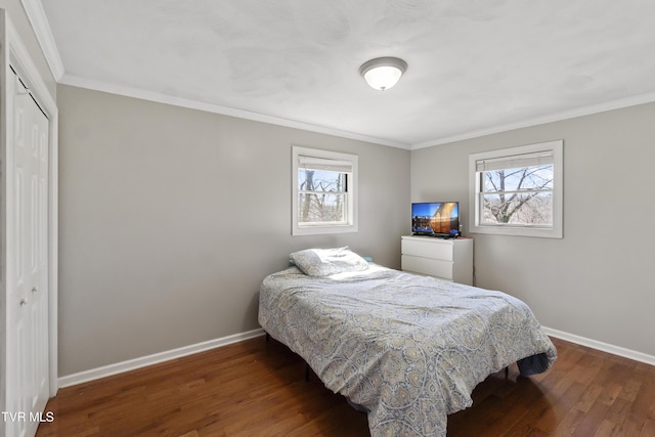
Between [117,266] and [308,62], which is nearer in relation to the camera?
[308,62]

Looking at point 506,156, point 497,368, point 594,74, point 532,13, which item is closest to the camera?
point 532,13

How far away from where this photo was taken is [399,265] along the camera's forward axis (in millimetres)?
4762

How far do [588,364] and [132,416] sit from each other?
147 inches

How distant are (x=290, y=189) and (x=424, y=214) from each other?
6.50 feet

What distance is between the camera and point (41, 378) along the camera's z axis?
2.00 m

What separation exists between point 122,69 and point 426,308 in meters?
2.88

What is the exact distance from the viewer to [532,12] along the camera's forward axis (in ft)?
5.34

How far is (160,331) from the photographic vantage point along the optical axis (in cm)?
279

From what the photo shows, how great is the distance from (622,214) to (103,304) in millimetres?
4802

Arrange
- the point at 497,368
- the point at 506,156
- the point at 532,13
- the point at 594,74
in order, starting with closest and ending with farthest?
the point at 532,13 → the point at 497,368 → the point at 594,74 → the point at 506,156

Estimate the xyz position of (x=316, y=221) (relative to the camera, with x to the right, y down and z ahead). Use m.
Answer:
(-0.14, 0.04, 3.96)

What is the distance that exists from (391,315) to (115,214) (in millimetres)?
2415

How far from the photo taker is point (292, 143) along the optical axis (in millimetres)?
3592

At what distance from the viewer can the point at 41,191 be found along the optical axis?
1999mm

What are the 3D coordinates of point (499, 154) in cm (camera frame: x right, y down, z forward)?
(216, -81, 376)

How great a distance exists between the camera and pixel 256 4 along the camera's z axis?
1565 millimetres

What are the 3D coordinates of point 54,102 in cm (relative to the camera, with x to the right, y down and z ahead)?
(-201, -85, 221)

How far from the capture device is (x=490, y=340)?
199 centimetres

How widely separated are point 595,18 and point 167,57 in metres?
2.66

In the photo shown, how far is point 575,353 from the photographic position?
2926 millimetres

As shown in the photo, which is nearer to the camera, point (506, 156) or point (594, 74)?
point (594, 74)

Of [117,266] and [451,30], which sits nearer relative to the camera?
[451,30]
